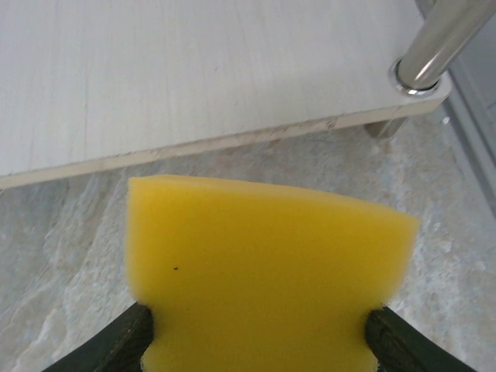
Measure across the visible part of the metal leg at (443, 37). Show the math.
True span ≈ 2.4 cm
Opposite edges: (425, 22), (460, 52)
Span in the image = √((460 − 425)² + (52 − 22)²) = 46 px
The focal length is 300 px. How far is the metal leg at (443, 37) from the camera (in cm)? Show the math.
Distance from the camera = focal length × true span ÷ span in the image = 300 × 2.4 ÷ 46 = 15.7 cm
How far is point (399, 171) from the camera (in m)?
0.239
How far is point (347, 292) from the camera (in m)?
0.082
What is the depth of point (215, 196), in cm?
7.8
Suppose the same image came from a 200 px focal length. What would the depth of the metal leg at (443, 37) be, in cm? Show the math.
Distance from the camera = focal length × true span ÷ span in the image = 200 × 2.4 ÷ 46 = 10.4 cm
